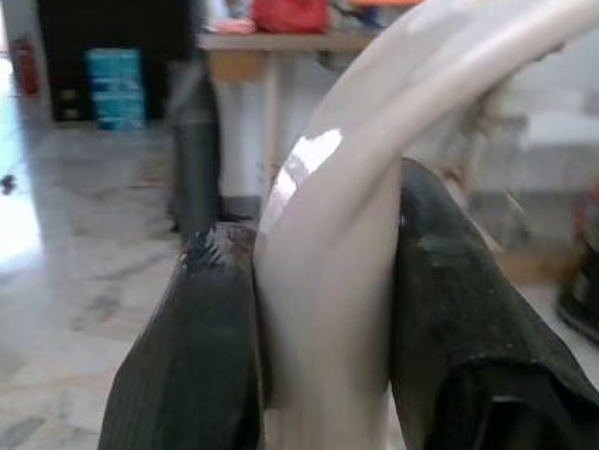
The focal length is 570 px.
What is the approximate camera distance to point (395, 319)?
73 mm

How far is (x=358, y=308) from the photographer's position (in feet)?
0.237

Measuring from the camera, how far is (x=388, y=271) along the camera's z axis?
7.4 centimetres

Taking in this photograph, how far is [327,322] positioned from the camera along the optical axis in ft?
0.240

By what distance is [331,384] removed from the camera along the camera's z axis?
7.8cm

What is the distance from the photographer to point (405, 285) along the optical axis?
7.2cm

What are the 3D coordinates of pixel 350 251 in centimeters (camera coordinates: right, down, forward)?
(0.6, 0.3, 7.0)

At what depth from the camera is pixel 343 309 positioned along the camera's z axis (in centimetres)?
7.2

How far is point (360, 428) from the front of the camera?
0.282 ft

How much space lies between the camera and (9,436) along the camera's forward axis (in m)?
1.012

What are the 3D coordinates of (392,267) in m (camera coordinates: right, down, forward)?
(0.012, 0.005, 0.075)
